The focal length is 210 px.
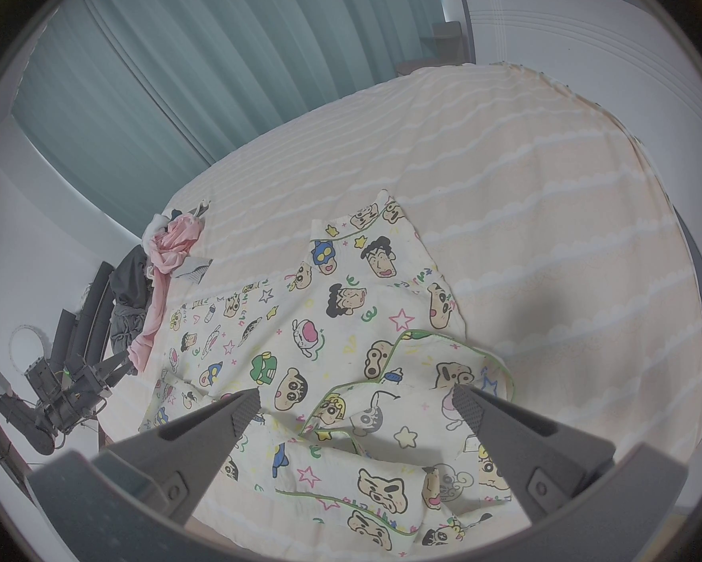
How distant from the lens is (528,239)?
18.4cm

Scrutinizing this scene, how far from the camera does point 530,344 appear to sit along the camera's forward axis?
153mm

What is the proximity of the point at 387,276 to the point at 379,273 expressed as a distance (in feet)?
0.036

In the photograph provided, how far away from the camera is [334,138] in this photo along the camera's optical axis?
537mm

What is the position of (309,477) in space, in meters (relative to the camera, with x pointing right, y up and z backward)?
(-0.040, -0.188, -0.147)

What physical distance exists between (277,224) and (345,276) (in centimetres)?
22.6

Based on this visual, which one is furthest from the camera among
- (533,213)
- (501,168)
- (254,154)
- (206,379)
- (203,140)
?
(203,140)

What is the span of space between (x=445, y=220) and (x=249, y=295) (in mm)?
325

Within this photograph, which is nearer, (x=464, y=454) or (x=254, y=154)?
(x=464, y=454)

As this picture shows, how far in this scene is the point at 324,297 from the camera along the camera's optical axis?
275 millimetres

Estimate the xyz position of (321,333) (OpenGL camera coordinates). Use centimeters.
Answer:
(-3.8, -6.7, -25.6)

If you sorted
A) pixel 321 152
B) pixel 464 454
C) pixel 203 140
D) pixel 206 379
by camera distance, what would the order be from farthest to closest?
pixel 203 140 → pixel 321 152 → pixel 206 379 → pixel 464 454

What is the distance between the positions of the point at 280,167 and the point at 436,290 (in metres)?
0.585

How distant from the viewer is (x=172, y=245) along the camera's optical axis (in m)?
0.500

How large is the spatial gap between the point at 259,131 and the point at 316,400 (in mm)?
1537

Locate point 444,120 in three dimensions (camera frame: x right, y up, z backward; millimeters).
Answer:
(185, 320, -326)

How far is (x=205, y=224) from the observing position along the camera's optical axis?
0.571m

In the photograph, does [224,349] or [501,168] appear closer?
[501,168]

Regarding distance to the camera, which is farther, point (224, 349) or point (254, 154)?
point (254, 154)

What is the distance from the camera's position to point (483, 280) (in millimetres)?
207

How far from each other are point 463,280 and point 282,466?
27.5 centimetres

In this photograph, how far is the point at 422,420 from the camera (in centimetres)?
17.2

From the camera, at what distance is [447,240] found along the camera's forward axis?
0.247 metres
